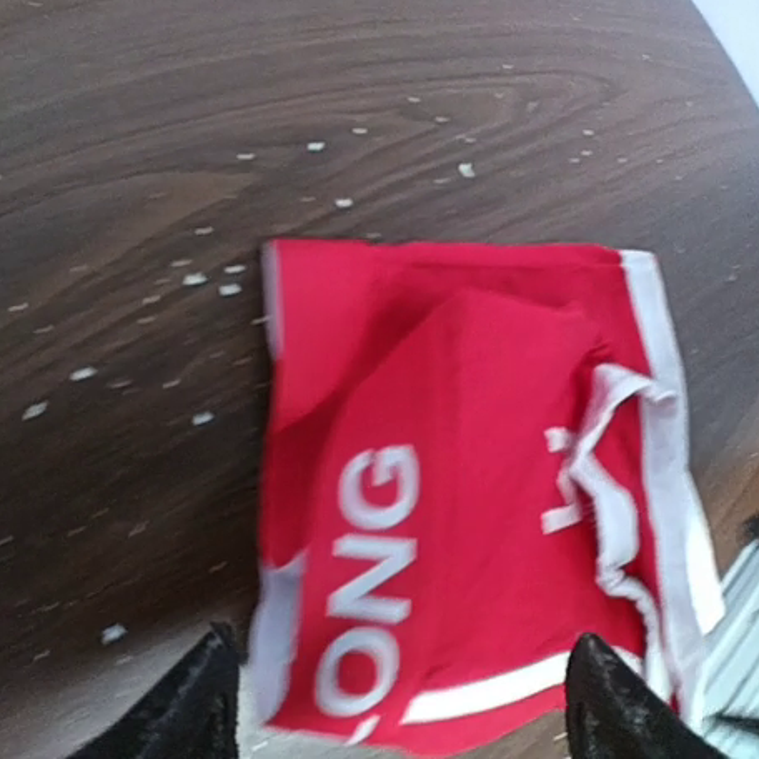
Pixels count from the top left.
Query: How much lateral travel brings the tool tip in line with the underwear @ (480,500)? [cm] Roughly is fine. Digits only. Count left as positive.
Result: -2
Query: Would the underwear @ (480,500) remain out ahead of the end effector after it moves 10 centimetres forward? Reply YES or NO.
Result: NO
